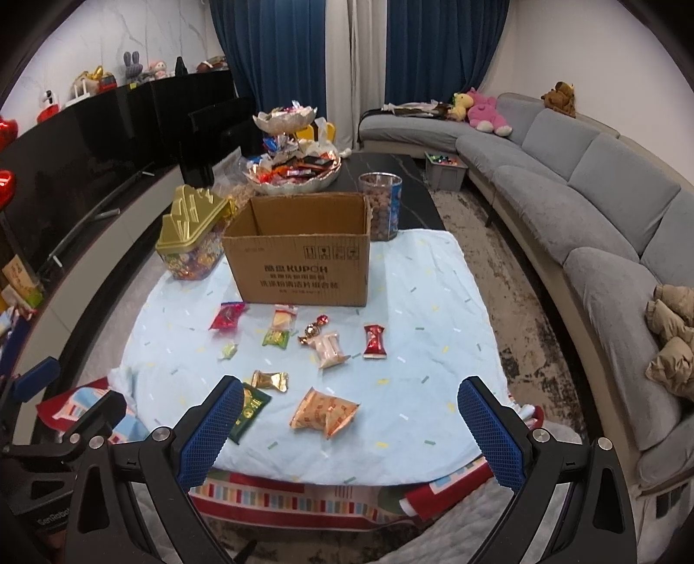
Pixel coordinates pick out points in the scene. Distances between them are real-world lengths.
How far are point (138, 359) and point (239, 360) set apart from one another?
234 mm

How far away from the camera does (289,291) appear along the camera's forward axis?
455 millimetres

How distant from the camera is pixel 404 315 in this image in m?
0.463

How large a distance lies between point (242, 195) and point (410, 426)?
815mm

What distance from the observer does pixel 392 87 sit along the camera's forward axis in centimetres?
204.0

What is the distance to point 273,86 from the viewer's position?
1.986 m

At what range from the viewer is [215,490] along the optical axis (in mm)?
327

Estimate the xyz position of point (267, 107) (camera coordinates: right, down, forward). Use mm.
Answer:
(-851, -1953, 2130)

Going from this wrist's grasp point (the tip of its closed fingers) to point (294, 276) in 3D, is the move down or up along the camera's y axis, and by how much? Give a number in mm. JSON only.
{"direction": "up", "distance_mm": 73}

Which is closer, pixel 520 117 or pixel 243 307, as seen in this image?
pixel 243 307

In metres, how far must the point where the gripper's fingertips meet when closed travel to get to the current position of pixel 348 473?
0.241

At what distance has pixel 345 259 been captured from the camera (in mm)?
396

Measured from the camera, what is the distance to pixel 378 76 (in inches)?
77.58

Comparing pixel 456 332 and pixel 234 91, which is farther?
pixel 234 91

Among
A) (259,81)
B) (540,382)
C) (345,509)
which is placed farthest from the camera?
(259,81)

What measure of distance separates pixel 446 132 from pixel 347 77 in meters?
1.174

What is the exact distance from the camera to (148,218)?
4.047 ft

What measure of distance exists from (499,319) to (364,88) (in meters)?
2.490

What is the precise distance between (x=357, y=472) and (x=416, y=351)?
0.207 m

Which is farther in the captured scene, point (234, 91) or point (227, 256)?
point (234, 91)

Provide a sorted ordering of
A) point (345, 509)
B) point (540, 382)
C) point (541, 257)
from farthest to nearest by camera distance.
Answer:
point (541, 257), point (540, 382), point (345, 509)

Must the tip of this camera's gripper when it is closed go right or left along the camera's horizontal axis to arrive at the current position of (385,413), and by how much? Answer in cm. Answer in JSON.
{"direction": "right", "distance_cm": 4.7}

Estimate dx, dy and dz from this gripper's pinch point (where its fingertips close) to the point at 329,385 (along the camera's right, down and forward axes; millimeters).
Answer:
(-32, 90, 246)

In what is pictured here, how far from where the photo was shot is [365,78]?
198.8 centimetres

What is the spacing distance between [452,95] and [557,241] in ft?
7.491

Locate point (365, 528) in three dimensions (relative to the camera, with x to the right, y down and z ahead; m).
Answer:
(0.026, 0.402, 0.342)

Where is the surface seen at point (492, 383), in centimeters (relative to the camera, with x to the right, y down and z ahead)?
(22.0, 13.1, 36.2)
